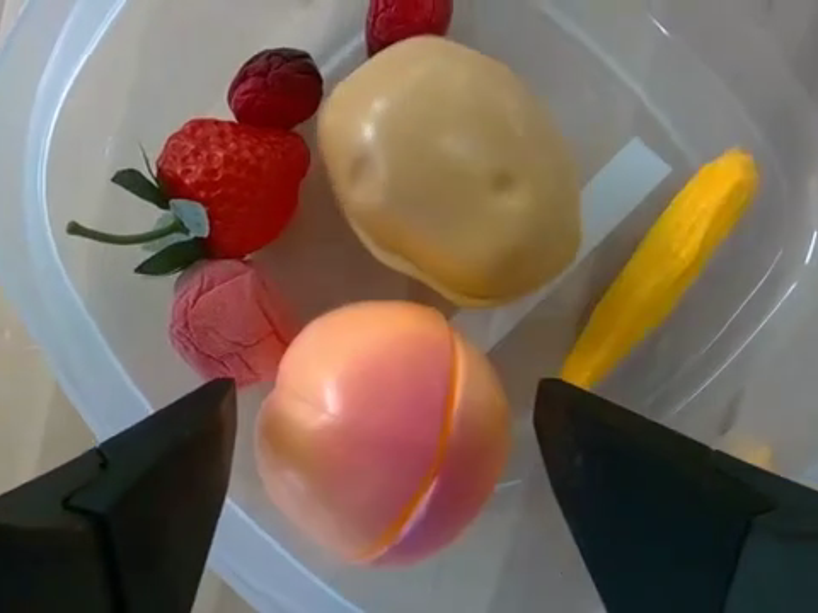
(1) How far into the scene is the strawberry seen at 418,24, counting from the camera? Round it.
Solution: The strawberry seen at 418,24 sits about 5 inches away.
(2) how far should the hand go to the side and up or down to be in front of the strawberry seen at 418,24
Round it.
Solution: Approximately 0 inches right and 3 inches up.
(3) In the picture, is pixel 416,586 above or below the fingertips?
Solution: In the picture, pixel 416,586 is below the fingertips.
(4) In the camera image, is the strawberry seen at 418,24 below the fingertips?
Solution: No.
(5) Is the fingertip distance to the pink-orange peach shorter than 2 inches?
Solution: Yes.
